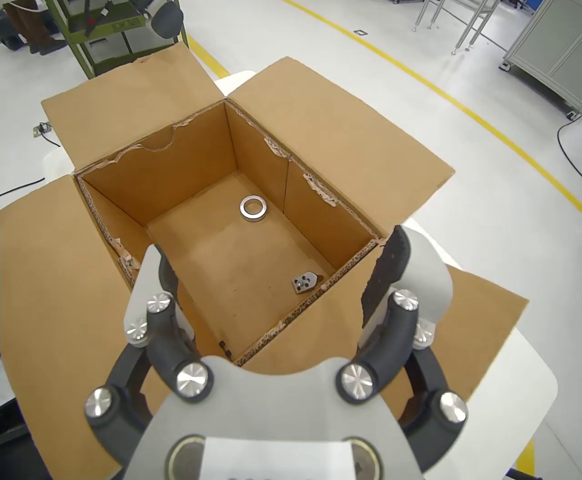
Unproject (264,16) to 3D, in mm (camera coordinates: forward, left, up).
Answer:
(2039, 146, 2140)

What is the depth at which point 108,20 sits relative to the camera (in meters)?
1.04

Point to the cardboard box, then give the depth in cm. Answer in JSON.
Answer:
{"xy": [318, 118], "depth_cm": 27.9}

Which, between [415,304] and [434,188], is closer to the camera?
[415,304]

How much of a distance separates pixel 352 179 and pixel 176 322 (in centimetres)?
22.8

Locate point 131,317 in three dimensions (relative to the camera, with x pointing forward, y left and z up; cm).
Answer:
(8.2, 5.7, -3.3)

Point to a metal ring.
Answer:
(254, 208)

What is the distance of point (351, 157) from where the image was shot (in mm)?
256

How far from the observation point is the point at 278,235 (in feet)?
1.31

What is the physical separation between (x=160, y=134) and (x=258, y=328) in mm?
315

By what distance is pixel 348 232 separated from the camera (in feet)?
0.90

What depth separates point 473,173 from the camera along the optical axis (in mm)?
1313

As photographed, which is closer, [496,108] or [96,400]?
[96,400]

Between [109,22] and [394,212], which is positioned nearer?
[394,212]

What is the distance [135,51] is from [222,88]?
4.755 ft

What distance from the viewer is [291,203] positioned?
0.36 metres

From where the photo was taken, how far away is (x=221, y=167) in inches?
16.58

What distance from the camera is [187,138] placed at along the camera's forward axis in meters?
0.33

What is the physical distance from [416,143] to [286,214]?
0.23 m
